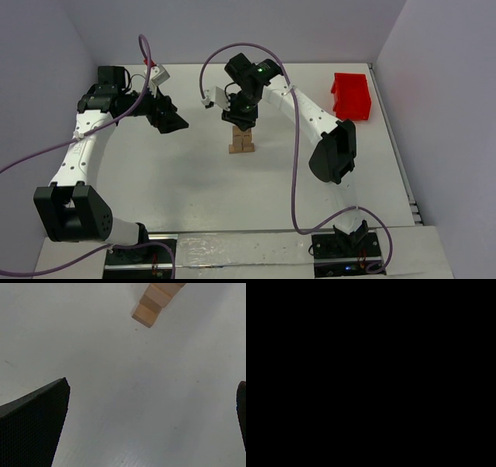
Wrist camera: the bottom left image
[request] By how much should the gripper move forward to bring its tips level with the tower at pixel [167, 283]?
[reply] about 0.182m
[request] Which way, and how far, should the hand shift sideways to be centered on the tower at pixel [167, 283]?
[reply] 0.009m to the right
